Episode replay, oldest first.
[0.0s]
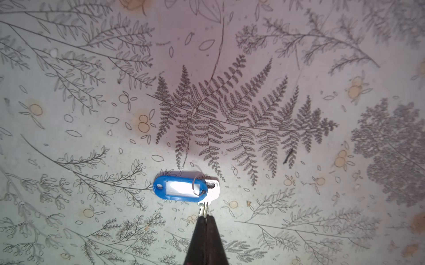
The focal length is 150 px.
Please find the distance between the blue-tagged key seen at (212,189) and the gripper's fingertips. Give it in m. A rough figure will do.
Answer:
0.04 metres
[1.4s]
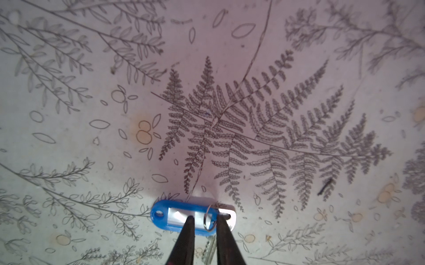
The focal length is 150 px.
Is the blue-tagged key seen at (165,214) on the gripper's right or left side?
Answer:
Left
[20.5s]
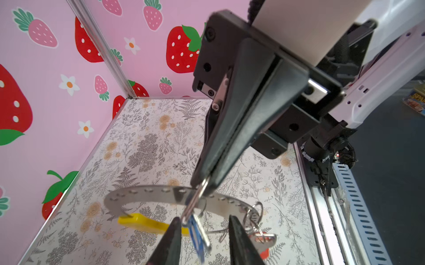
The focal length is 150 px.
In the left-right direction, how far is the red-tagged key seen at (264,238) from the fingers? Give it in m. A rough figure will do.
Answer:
0.07 metres right
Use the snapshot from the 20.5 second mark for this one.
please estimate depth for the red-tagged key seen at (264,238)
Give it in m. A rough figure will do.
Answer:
0.18 metres
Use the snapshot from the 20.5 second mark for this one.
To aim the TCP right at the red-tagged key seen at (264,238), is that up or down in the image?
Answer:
Down
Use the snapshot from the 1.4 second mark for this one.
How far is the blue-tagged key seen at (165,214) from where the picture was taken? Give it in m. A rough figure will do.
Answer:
0.10 metres
